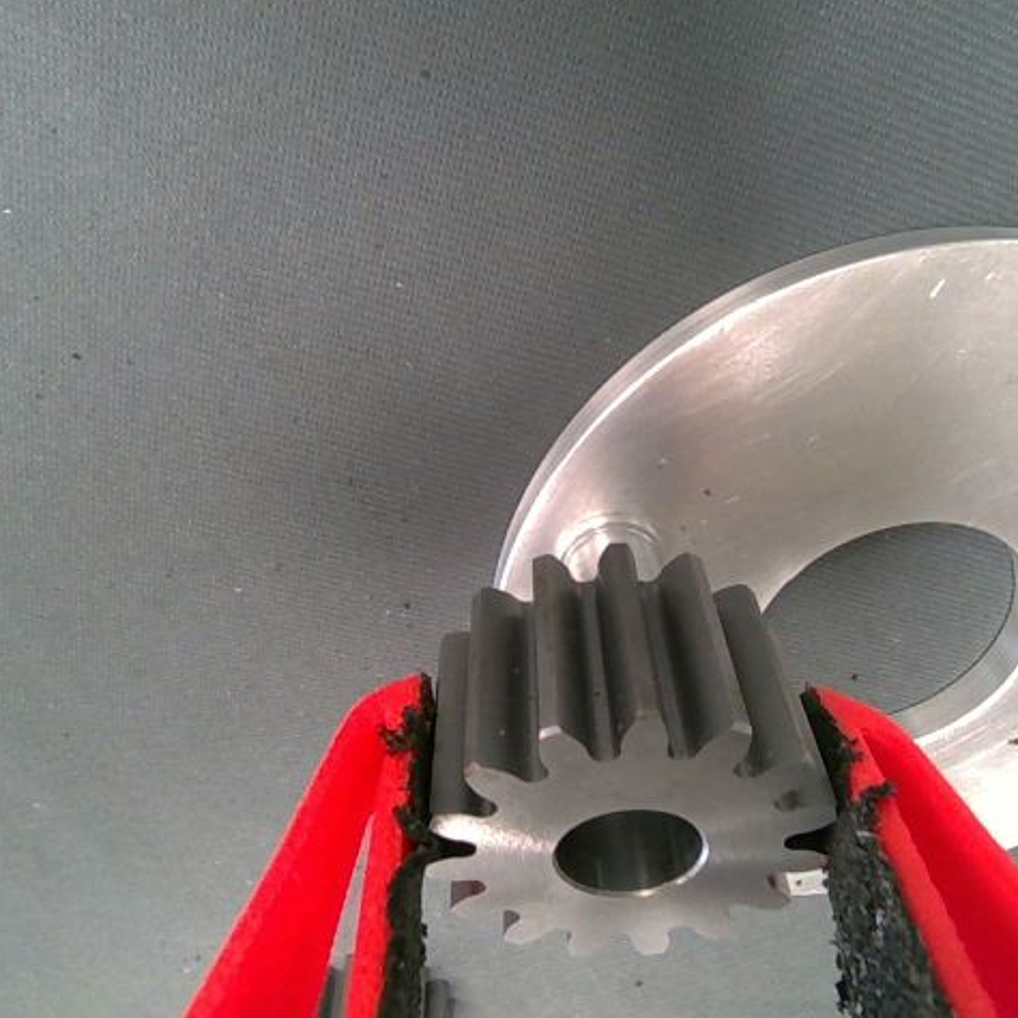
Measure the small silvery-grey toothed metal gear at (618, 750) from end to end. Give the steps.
Physical size ≈ 3.6 cm
Opposite edges: (437, 746), (817, 755)
Size in the image = √((817 − 437)² + (755 − 746)²) = 380 px
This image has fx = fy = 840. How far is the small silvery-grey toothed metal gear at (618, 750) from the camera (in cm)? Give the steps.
Distance from the camera = focal length × physical size / size in the image = 840 × 3.6 / 380 = 8.0 cm
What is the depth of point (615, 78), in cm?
10.2
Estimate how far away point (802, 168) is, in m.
0.109
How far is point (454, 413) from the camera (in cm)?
12.3
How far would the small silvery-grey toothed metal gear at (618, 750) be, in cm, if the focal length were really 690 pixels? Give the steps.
Distance from the camera = focal length × physical size / size in the image = 690 × 3.6 / 380 = 6.5 cm
